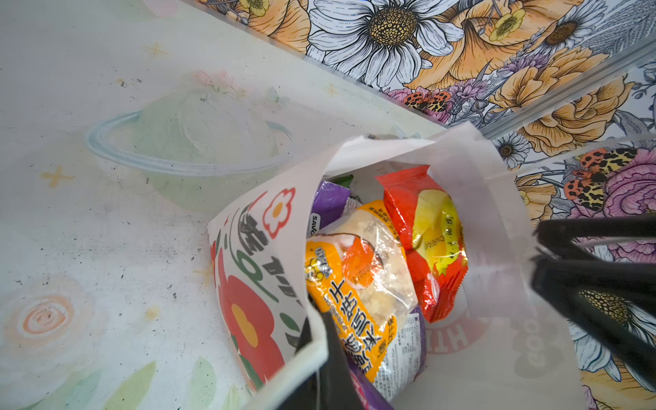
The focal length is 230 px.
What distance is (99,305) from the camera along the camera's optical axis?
0.23 metres

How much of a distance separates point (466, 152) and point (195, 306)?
0.32 metres

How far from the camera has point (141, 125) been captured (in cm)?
30.7

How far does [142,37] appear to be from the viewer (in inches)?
13.73

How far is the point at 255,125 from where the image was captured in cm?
39.5

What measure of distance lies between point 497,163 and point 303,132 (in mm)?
328

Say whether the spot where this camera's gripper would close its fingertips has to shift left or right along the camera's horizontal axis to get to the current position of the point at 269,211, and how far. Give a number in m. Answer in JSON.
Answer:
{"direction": "left", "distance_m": 0.023}

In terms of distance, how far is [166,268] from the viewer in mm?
271

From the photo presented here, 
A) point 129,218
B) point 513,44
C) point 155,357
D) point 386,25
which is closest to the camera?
point 155,357

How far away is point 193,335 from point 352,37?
0.59 meters

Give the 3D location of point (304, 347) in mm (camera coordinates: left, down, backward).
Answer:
(5, 46, -75)

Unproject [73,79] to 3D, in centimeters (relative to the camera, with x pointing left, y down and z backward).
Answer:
(30.8, -13.7, -28.7)

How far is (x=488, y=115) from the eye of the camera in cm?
77.3

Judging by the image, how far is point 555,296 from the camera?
10.2 cm

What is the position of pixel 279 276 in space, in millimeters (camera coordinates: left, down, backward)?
(18, 33, -104)

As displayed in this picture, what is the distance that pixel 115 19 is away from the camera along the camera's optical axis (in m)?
0.34

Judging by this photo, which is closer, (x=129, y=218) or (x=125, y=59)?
(x=129, y=218)

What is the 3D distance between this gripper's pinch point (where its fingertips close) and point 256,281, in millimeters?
47

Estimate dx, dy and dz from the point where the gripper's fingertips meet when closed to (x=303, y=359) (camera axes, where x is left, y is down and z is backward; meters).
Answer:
(0.004, -0.005, 0.024)

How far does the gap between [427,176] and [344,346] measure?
0.13 meters

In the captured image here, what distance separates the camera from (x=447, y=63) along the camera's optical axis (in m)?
0.59

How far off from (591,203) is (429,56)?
0.56m

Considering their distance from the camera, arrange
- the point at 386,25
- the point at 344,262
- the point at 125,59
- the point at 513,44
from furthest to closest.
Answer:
the point at 513,44
the point at 386,25
the point at 125,59
the point at 344,262

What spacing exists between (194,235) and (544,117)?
99.6cm

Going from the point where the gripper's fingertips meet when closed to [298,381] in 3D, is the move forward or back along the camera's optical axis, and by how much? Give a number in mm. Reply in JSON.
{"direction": "back", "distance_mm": 30}

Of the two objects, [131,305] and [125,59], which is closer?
[131,305]

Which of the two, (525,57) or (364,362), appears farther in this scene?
(525,57)
